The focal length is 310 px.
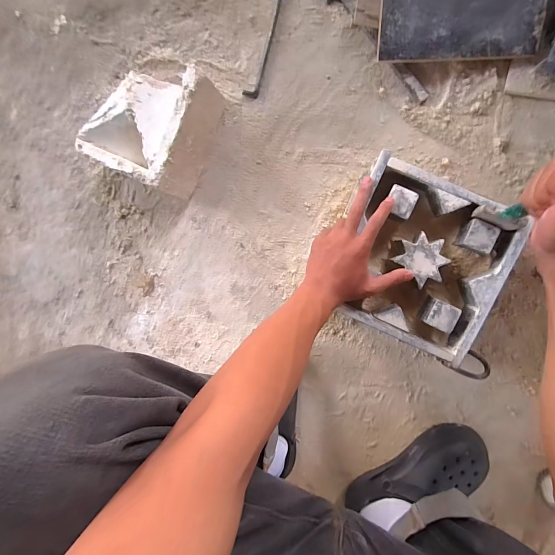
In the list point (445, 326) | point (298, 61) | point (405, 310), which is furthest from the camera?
point (298, 61)

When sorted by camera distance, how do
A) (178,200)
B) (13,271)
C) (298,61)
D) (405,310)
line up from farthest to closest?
(13,271), (178,200), (298,61), (405,310)

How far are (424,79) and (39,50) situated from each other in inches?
28.72

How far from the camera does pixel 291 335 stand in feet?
0.945

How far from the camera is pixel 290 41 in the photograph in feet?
1.786

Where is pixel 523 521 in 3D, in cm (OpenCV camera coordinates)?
(48.8, 48.1, 56.3)

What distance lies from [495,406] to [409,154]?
0.489 meters

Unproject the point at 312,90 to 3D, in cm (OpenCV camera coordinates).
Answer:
(6.6, -33.3, 54.8)

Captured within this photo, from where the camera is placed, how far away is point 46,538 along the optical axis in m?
0.174

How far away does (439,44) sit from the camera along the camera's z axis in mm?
471

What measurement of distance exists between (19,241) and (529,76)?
1.001m

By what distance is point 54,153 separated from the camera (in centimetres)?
67.5

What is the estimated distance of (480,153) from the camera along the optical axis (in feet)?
1.629

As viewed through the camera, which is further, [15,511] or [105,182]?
[105,182]

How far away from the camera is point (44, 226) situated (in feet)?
2.260

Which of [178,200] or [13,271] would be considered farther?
[13,271]

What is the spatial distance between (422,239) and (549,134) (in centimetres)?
32.2

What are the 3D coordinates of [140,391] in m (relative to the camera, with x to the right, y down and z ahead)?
(-0.094, 0.080, 0.230)

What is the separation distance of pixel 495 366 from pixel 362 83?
56.4 cm

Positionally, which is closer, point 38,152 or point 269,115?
point 269,115

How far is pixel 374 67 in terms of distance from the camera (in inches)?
20.73

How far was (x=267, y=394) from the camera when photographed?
22.5cm

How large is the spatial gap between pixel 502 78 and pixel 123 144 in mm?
651
